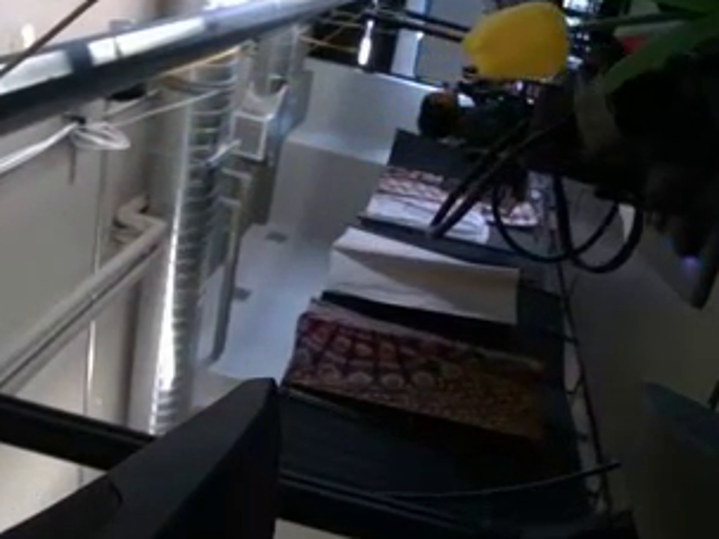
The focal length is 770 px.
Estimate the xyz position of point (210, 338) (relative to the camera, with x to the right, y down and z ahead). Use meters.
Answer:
(-1.098, 0.509, 5.758)

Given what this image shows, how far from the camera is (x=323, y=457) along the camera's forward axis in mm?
3514

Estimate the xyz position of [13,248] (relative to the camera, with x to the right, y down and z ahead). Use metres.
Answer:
(-1.604, -0.098, 3.635)

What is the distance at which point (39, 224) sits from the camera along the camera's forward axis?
3824mm

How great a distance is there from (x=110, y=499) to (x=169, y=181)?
503.8cm

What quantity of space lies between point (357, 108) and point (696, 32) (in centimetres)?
535.7

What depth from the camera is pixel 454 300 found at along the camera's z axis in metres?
4.74

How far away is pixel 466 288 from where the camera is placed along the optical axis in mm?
4864

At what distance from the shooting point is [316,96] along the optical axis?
18.506ft

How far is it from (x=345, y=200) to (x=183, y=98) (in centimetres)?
148.3

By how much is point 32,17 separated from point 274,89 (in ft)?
7.43

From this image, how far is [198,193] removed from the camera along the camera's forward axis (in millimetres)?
5059

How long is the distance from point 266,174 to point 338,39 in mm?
1101

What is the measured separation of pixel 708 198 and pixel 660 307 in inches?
133.21

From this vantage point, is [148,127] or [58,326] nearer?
[58,326]

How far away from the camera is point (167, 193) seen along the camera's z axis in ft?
16.24

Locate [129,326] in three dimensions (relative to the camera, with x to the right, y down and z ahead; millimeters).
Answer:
(-1520, 378, 5174)

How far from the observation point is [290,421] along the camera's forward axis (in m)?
3.71

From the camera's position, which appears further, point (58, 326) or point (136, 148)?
point (136, 148)

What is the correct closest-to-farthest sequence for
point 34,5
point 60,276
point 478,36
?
point 478,36 < point 34,5 < point 60,276

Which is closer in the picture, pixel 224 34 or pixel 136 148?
pixel 224 34

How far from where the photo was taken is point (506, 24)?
1.123ft

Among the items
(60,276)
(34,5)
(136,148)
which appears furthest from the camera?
(136,148)
